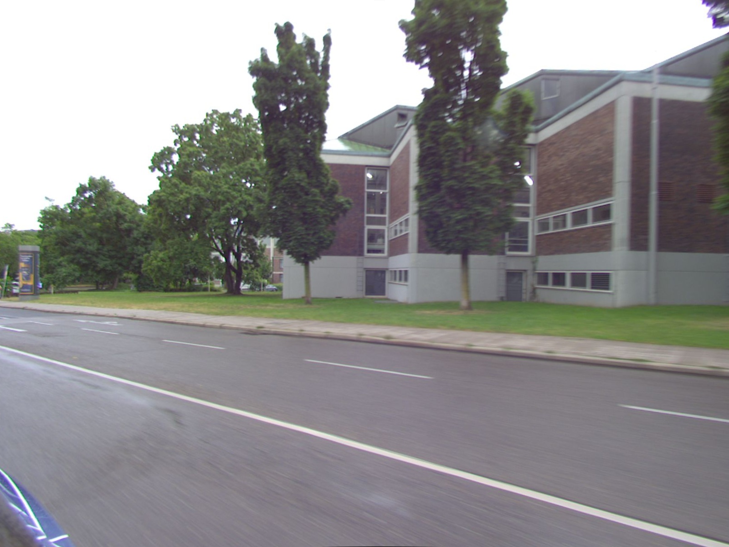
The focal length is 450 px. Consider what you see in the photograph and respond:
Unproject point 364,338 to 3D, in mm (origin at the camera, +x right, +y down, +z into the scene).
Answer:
(1, 1764, 12760)

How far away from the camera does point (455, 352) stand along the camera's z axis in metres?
10.8

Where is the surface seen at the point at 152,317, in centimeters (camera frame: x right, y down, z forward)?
(-1030, 208, 2261)

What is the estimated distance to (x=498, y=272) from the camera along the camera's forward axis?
24.7m

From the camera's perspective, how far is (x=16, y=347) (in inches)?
471

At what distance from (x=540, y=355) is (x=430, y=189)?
9.90 metres

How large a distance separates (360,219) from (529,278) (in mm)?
11856

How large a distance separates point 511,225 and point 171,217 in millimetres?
31907

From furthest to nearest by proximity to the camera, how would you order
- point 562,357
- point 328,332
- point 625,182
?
1. point 625,182
2. point 328,332
3. point 562,357

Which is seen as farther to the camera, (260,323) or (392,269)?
(392,269)

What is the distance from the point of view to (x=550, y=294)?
23387mm

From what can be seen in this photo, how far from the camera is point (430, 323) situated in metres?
15.0

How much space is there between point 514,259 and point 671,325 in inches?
486

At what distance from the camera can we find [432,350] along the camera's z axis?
11163 mm

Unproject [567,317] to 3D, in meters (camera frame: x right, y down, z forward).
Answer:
(7.30, 1.51, 16.00)

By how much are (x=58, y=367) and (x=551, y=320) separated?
1354 cm

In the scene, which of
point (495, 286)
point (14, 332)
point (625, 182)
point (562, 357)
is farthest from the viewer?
point (495, 286)

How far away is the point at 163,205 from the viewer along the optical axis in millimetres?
35925

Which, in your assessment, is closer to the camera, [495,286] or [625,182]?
[625,182]

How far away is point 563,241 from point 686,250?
5254 millimetres

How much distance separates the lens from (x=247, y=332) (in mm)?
15772

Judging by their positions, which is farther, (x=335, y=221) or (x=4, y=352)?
(x=335, y=221)

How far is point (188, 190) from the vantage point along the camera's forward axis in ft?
115
